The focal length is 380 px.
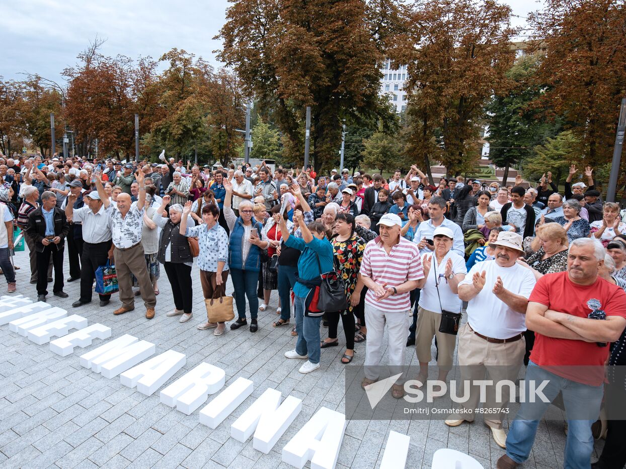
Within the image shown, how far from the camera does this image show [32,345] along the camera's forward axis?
5212 mm

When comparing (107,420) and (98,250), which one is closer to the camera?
(107,420)

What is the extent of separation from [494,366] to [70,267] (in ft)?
26.0

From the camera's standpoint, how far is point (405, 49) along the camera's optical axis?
18.1 m

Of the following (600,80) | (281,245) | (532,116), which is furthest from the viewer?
(532,116)

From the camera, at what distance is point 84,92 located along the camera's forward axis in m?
28.5

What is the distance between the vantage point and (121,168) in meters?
15.6

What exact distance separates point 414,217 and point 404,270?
1.81m

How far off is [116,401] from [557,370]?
420 cm

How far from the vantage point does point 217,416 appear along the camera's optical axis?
12.3 feet

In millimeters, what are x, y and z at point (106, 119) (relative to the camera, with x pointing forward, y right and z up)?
(28036, -14971, 8358)

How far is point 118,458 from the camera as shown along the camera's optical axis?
333 cm

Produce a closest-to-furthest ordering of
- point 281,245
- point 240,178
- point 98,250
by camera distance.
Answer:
point 281,245 < point 98,250 < point 240,178

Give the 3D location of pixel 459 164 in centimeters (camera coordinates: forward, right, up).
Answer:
(1958, 754, 360)

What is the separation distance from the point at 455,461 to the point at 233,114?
1241 inches

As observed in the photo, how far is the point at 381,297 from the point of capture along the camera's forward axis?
3.90m

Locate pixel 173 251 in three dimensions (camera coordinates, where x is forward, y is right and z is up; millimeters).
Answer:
(5841, -2107, -260)

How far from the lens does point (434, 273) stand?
4.12 meters

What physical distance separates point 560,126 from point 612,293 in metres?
31.7

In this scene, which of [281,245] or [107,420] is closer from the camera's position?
[107,420]

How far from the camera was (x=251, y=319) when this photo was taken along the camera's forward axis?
19.4ft

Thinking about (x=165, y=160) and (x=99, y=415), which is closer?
(x=99, y=415)

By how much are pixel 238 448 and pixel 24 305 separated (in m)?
4.96
